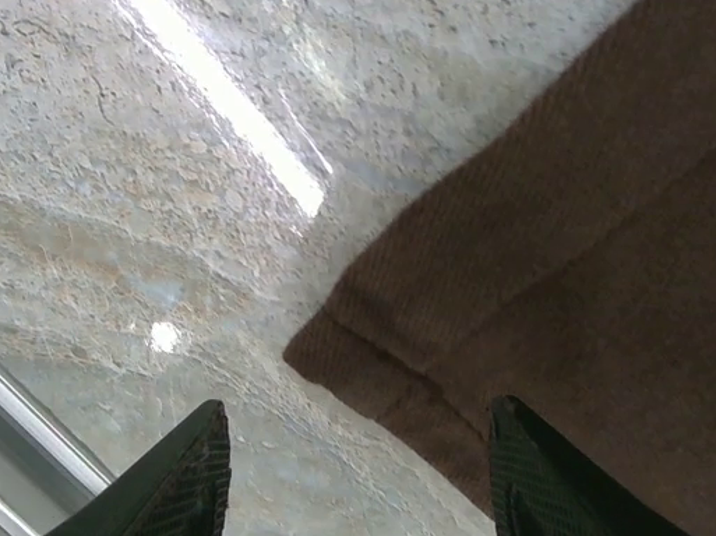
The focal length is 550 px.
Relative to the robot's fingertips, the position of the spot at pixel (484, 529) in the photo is lower.
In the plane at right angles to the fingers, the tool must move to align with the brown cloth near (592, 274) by 43 mm right and 22 mm up.
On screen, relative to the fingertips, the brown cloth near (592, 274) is higher.
